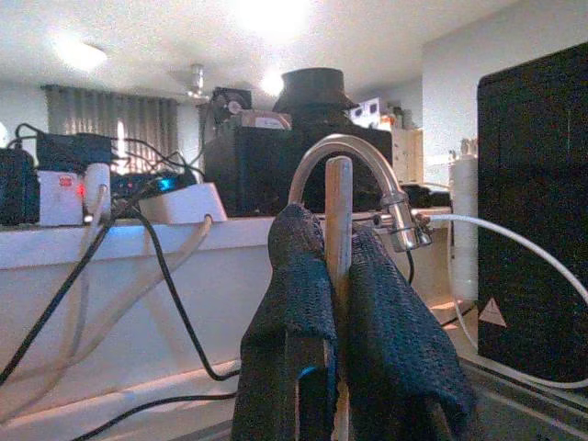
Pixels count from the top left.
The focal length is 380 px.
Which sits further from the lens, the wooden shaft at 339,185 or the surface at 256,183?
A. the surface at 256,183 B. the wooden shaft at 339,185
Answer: A.
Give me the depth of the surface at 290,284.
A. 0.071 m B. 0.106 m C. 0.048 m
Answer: A.
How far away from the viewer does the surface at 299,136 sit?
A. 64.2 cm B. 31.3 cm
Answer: A.
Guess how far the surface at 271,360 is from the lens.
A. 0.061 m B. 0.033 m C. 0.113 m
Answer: A.
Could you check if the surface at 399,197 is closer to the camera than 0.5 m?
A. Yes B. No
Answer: A.
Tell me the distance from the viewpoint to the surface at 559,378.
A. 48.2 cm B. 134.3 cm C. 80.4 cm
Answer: A.
